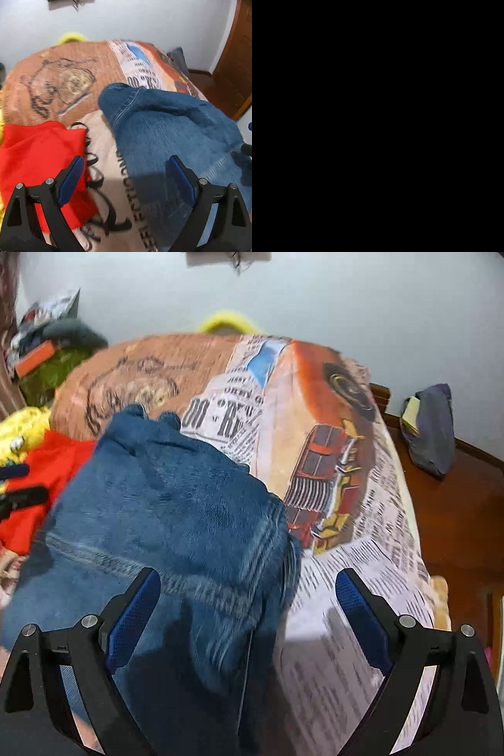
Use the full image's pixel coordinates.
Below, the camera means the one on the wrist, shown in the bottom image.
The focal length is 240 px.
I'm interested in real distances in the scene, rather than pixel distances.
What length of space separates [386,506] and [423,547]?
0.700m

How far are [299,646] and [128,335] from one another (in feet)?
5.474

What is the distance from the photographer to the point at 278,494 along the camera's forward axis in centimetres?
29.2

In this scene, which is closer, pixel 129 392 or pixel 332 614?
pixel 332 614

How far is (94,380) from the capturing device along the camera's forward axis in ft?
1.316

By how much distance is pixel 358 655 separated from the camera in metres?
0.153

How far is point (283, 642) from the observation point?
172mm

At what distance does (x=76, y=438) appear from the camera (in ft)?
1.340

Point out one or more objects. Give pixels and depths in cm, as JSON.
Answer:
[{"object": "bed", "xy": [362, 524], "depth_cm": 27.7}]

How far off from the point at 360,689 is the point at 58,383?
1758mm

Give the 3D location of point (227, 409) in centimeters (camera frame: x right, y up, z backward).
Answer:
(-3.6, 14.2, -33.9)

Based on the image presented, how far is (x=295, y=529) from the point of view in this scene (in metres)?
0.259

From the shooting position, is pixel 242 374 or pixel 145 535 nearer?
pixel 145 535

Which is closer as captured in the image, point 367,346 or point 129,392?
point 129,392

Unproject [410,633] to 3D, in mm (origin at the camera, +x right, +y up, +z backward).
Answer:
(53, -43, -58)

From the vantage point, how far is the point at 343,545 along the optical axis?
0.247 m

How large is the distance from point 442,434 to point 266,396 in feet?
3.472

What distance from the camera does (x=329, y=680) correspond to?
14.3cm
